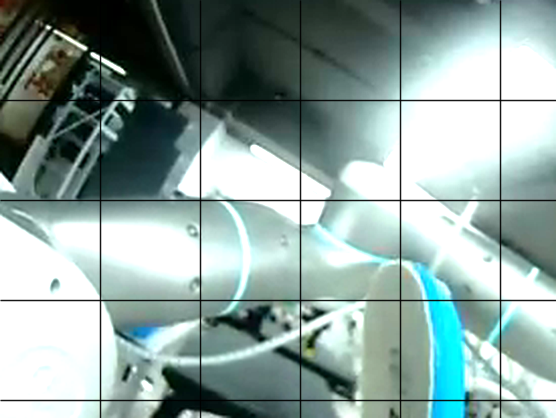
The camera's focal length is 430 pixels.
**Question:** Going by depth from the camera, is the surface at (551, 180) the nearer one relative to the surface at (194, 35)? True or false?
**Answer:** True.

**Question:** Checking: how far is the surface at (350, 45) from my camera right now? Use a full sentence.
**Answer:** The photo places the surface at (350, 45) at a depth of 3.34 m.

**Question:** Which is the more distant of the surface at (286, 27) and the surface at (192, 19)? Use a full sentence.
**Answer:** Of the surface at (286, 27) and the surface at (192, 19), the more remote from the camera is the surface at (192, 19).

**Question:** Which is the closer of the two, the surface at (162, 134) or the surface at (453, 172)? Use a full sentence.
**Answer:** Out of the surface at (162, 134) and the surface at (453, 172), closest to the camera is the surface at (162, 134).

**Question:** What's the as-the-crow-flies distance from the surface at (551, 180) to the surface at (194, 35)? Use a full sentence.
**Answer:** The segment joining the surface at (551, 180) and the surface at (194, 35) has a length of 4.01 m.

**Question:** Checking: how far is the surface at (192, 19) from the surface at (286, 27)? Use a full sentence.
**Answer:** The distance separating the surface at (192, 19) and the surface at (286, 27) is roughly 1.34 m.

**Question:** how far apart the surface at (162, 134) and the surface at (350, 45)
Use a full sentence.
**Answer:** The vector from the surface at (162, 134) to the surface at (350, 45) has a length of 2.00 m.

